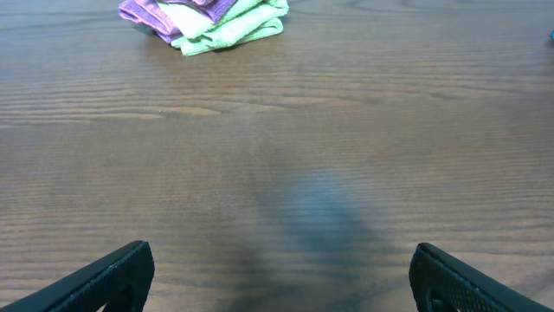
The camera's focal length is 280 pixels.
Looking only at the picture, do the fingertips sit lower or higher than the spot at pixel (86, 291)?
higher
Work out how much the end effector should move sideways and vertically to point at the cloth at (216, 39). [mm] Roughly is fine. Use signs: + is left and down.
(83, -48)
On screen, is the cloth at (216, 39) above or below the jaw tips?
above
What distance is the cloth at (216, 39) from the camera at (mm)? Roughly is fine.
368
